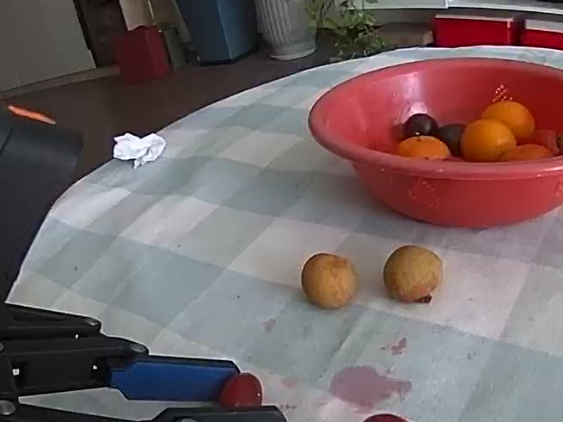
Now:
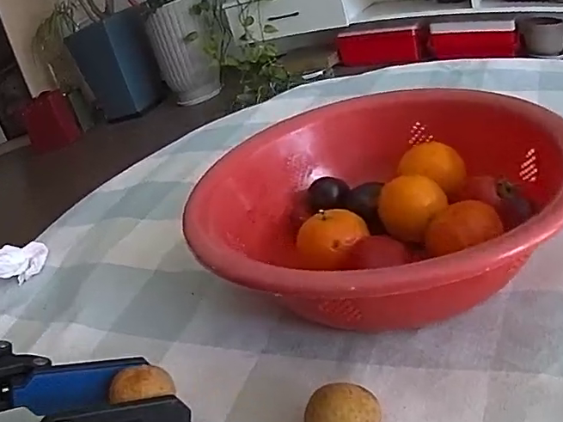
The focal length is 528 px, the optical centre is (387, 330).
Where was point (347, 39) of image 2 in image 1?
[444, 20]
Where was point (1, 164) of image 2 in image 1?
[85, 89]
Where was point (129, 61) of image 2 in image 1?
[229, 9]
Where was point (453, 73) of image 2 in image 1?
[538, 58]
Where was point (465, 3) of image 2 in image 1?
[562, 4]
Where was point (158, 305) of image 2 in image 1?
[266, 192]
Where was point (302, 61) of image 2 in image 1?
[397, 34]
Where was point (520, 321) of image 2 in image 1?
[559, 237]
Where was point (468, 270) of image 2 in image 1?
[526, 172]
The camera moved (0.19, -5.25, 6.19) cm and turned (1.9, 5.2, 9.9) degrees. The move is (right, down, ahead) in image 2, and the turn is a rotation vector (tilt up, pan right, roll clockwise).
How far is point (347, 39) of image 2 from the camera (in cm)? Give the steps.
In image 1: (444, 20)
Lens distortion: too large to triangulate
Estimated depth ≈ 194.9 cm
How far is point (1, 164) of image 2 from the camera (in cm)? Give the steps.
In image 1: (85, 89)
Lens distortion: too large to triangulate
Estimated depth ≈ 250.3 cm
